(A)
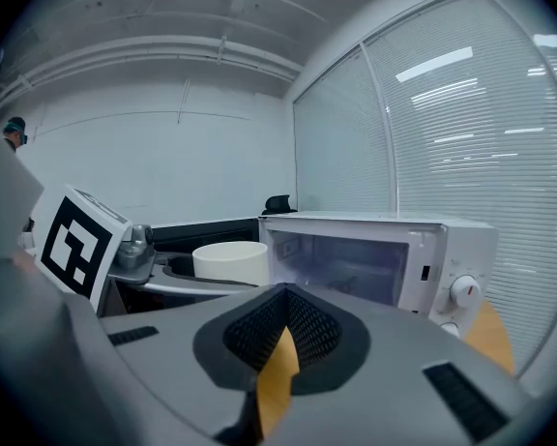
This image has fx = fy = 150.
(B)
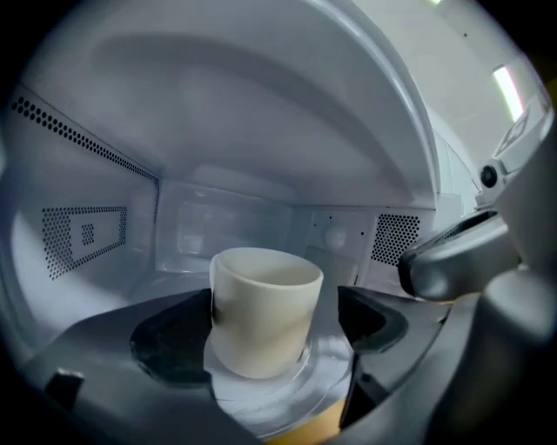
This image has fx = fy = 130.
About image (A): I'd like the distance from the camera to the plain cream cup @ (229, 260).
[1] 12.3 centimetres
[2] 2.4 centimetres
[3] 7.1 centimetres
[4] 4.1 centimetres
1
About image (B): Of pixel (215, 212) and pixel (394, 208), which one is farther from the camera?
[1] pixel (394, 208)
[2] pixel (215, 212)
2
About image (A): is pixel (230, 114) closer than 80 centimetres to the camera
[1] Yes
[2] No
2
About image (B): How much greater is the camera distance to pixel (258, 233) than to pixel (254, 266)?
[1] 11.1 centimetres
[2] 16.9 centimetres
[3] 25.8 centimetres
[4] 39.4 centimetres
2
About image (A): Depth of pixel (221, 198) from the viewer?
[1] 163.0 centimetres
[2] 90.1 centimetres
1
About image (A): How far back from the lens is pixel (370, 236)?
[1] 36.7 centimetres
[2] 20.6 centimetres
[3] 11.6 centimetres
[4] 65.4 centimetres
2
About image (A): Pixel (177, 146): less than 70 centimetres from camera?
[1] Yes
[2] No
2
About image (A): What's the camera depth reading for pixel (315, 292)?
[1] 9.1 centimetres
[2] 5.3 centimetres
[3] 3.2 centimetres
1
